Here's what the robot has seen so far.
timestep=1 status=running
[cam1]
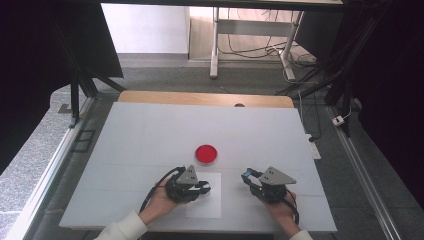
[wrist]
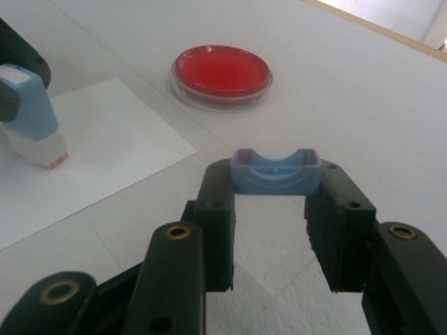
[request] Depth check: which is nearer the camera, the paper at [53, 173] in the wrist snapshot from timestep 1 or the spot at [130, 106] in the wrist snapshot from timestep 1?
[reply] The paper at [53, 173] in the wrist snapshot from timestep 1.
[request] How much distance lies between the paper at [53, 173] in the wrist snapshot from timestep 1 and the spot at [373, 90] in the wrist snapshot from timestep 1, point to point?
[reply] 259 millimetres.
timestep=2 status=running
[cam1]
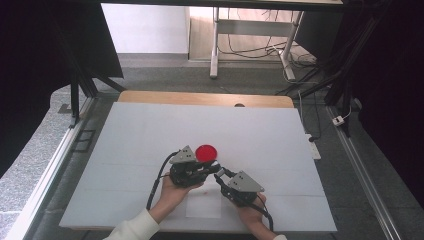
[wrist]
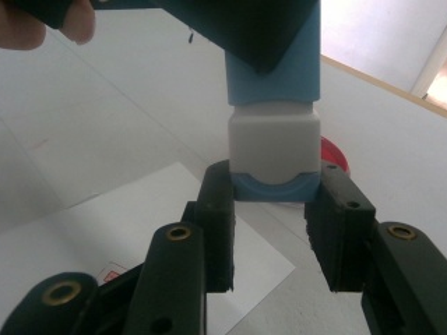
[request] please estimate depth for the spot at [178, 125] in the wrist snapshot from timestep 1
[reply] 210 millimetres.
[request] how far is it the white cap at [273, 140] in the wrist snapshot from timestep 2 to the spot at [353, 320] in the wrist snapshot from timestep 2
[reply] 112 millimetres.
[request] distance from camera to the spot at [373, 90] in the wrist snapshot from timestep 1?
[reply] 266 millimetres.
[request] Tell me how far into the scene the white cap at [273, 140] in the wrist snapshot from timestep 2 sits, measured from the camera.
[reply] 80 millimetres.
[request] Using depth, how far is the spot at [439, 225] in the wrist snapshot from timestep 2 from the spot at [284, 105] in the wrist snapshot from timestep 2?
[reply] 189 millimetres.
